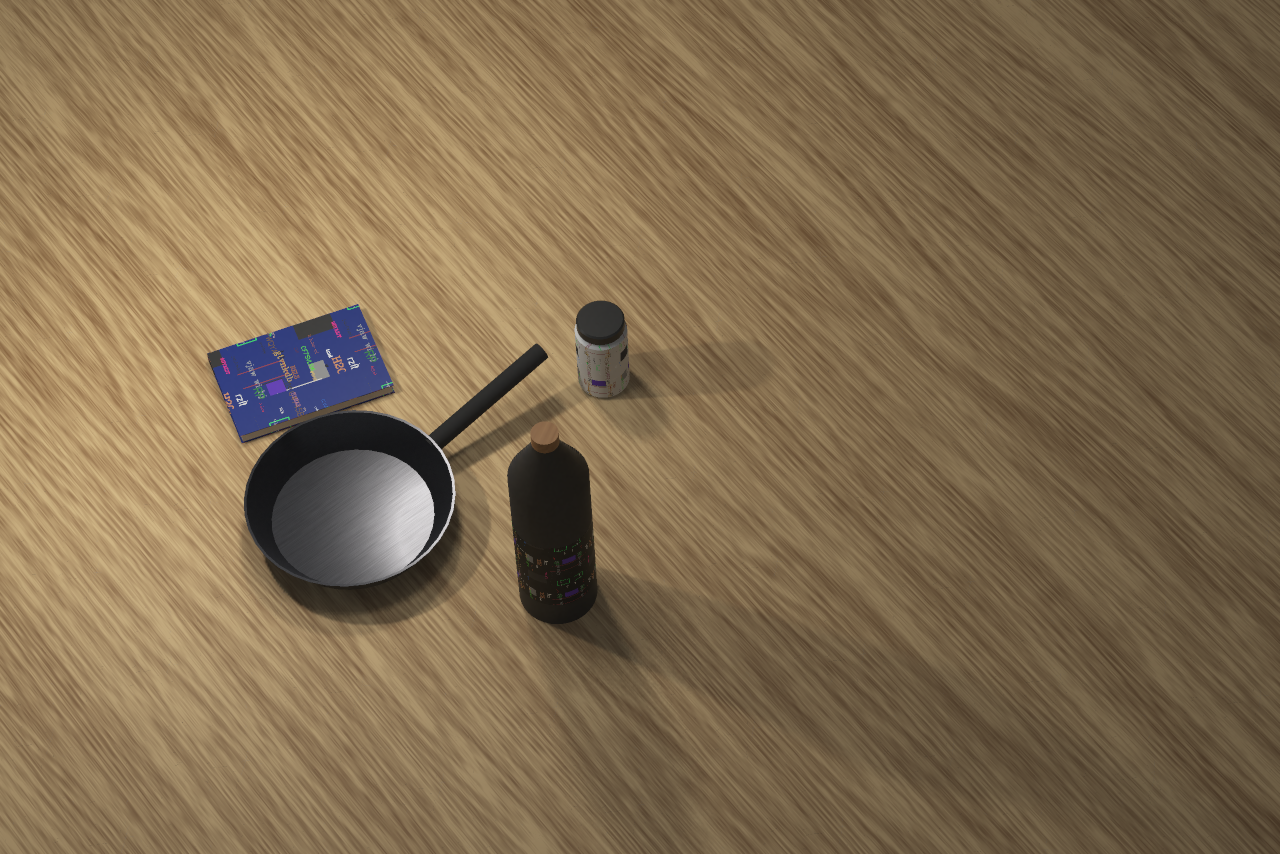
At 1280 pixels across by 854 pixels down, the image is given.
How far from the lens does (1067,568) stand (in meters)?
3.964

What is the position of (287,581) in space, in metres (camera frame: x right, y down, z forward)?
(-0.398, 0.174, 3.983)

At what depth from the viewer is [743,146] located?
4.327 meters

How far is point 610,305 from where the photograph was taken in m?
4.044

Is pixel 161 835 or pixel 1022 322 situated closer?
pixel 161 835

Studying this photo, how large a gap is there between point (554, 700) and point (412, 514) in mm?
296

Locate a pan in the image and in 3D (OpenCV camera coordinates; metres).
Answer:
(361, 490), at (-0.319, 0.073, 4.046)

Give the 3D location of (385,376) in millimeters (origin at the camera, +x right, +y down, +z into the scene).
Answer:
(-297, -59, 4124)

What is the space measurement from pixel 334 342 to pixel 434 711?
51.2cm

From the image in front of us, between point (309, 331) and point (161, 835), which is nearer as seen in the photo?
point (161, 835)

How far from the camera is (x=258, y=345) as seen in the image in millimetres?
4155

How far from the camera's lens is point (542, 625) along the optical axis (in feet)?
12.928

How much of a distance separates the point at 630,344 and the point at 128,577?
64.9 cm

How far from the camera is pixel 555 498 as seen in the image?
147.45 inches

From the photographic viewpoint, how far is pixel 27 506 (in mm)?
4052

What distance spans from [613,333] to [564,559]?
1.039 feet

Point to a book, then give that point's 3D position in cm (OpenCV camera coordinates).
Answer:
(300, 373), at (-39.7, -6.3, 413.0)

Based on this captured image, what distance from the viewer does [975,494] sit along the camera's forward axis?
13.203ft
